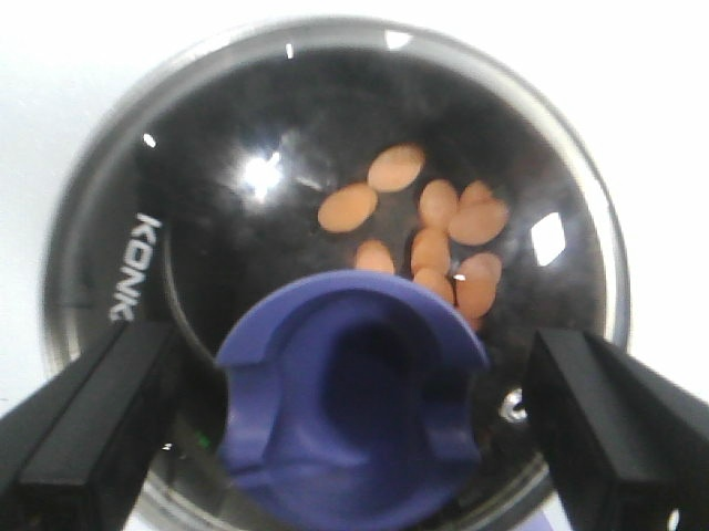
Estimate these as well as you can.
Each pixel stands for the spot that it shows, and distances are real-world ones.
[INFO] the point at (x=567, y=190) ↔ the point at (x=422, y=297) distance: 0.068 m.
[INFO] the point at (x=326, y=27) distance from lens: 0.145 m.
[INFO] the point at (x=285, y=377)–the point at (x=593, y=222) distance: 0.093 m.
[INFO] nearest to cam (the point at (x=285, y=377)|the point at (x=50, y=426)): The point at (x=50, y=426).
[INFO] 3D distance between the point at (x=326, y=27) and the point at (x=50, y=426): 0.112 m.
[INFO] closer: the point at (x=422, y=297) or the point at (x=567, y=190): The point at (x=422, y=297).
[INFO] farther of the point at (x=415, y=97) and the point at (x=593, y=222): The point at (x=415, y=97).
